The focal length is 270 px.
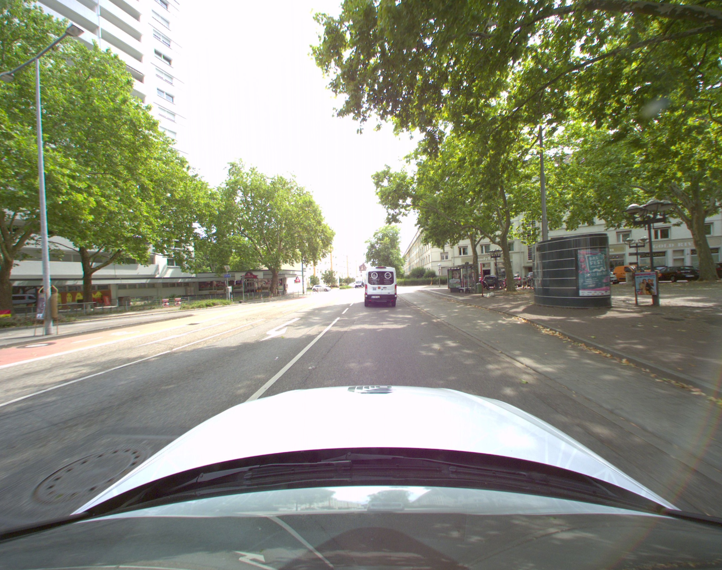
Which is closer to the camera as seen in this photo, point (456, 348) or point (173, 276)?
point (456, 348)

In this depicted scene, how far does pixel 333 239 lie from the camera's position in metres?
38.6

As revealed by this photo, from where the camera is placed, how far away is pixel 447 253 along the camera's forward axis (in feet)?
185

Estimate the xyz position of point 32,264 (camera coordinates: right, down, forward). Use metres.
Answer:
(-34.18, -1.93, 27.67)

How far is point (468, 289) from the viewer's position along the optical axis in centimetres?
2360

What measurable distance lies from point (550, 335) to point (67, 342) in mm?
14928

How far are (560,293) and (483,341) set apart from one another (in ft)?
20.7

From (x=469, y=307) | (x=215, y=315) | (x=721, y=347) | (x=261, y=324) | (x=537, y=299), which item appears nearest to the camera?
(x=721, y=347)

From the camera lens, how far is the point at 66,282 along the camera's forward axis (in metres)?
28.9

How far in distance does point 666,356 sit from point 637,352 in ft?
1.15

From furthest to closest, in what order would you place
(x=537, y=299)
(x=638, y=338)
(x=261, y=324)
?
(x=537, y=299) → (x=261, y=324) → (x=638, y=338)

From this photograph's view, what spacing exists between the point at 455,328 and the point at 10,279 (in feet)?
100.0

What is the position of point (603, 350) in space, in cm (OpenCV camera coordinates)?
(471, 131, 536)

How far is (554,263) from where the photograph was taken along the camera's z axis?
10.9 m

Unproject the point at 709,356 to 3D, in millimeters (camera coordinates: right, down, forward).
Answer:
(5551, 1164, 4369)

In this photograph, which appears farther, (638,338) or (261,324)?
(261,324)

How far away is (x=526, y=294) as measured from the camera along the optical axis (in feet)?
60.0

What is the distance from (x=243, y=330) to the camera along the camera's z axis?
31.1 feet

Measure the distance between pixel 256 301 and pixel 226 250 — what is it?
750cm

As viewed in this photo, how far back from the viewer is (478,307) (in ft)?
47.9

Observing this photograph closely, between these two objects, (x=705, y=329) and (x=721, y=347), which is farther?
(x=705, y=329)

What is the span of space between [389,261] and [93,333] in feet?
212

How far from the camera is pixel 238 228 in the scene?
1660 inches
